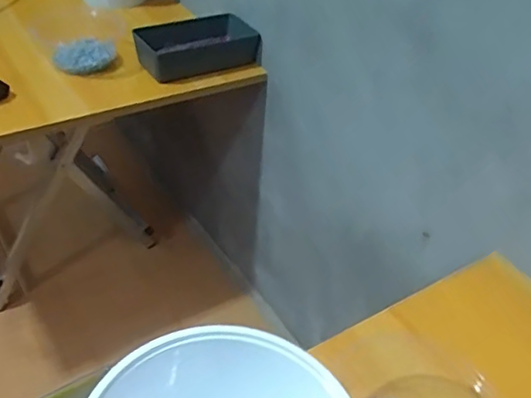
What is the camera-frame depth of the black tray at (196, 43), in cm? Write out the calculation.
Edge pixels: (137, 58), (260, 36)
Actual span across the view ≈ 19.8 cm
Span in pixels = √((260 - 137)² + (58 - 36)²) = 125 px
Focal length ≈ 570 px
Distance = focal length · actual span / span in pixels = 570 · 19.8 / 125 = 90.3 cm
